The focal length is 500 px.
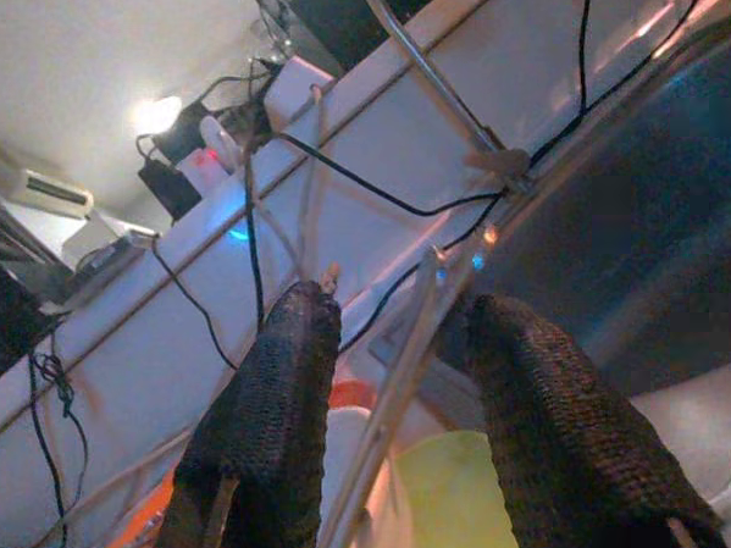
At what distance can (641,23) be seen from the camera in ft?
1.989

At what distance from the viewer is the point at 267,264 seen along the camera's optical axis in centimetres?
54.3

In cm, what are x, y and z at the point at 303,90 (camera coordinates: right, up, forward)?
(-6.7, 19.4, 51.6)

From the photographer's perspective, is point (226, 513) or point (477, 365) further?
point (477, 365)

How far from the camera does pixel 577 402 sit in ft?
0.213

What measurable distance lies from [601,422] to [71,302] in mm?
524

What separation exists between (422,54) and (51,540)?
2.123 feet

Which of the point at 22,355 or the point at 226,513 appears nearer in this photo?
the point at 226,513

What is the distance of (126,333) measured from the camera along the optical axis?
1.702ft

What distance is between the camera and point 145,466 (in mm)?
520

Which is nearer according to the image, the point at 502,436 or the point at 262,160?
the point at 502,436

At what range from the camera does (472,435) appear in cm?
21.1

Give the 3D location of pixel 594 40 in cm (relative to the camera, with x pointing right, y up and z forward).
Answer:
(28.2, 28.7, 59.8)

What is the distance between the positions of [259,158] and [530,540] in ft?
1.658

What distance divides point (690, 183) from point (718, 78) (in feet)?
0.331

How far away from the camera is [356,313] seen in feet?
1.848

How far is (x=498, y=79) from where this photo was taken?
0.582 m

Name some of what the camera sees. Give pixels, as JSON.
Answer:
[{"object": "thin metal utensil", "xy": [389, 410]}]
